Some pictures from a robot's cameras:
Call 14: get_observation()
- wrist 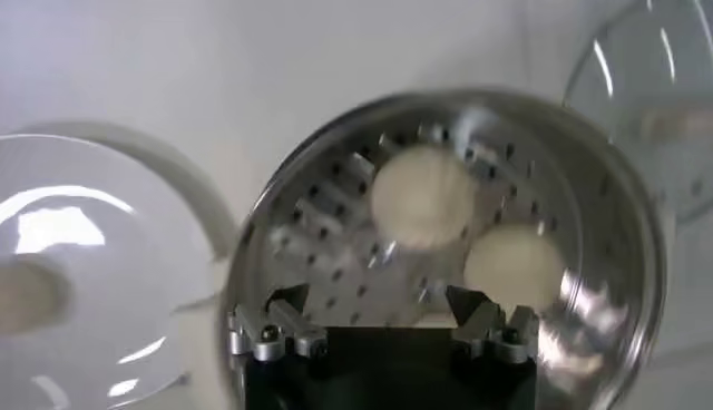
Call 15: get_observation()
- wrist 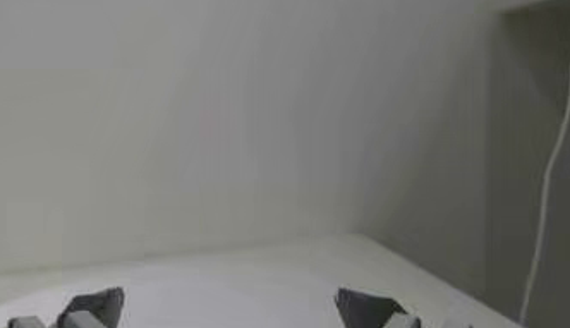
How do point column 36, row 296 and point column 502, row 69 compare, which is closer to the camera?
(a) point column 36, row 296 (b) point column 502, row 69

a

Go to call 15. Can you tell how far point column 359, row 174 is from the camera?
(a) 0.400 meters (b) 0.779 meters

b

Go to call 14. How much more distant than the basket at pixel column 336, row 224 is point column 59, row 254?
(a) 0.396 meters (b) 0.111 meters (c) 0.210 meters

b

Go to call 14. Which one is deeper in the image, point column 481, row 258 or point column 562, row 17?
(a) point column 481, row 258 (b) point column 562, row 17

b

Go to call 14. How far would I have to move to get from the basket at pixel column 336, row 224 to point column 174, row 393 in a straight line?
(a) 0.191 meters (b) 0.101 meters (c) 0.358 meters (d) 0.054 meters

c

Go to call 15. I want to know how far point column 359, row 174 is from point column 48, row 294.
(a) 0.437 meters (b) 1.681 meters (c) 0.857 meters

a

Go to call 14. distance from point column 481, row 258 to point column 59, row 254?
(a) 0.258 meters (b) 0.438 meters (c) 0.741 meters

b

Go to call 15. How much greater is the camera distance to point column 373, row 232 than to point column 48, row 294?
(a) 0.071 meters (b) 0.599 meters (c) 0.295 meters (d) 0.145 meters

c

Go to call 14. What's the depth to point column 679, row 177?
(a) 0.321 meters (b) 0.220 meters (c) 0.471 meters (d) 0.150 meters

c

